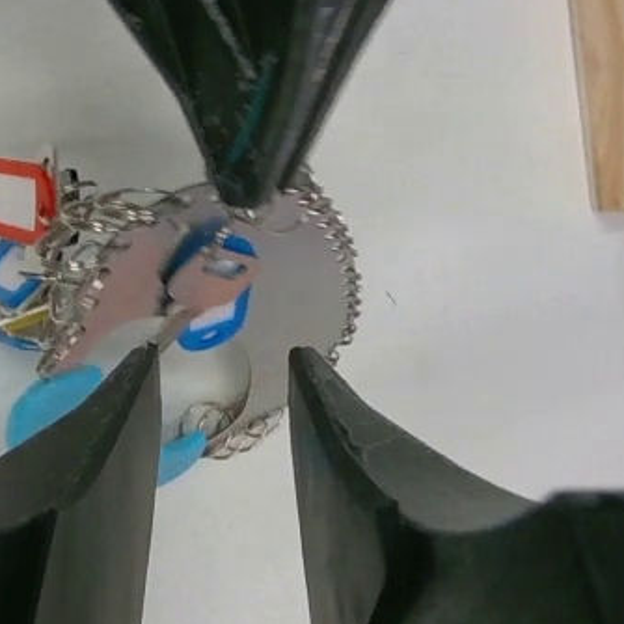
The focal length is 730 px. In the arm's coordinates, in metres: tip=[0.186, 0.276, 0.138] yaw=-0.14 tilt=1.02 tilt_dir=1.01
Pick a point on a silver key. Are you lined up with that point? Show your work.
Silver key: at (220, 274)
Where the gripper would land if lowered straight down: (117, 342)
Offset right in the image ≈ 0.027 m
Offset up in the image ≈ 0.018 m
Image right, in the arm's axes = (cos(yaw), sin(yaw)) = (cos(-0.14), sin(-0.14)) = (0.990, -0.140)
Image up, in the arm's axes = (-sin(yaw), cos(yaw)) = (0.140, 0.990)
Move = offset right × image right + offset up × image up = 0.027 × (0.990, -0.140) + 0.018 × (0.140, 0.990) = (0.029, 0.014) m
Goal = tip + move = (0.186, 0.276) + (0.029, 0.014) = (0.215, 0.290) m
Distance to move = √(0.029² + 0.014²) = 0.032 m
Lined up (within 0.02 m)? 0.032 ≥ 0.02, so no
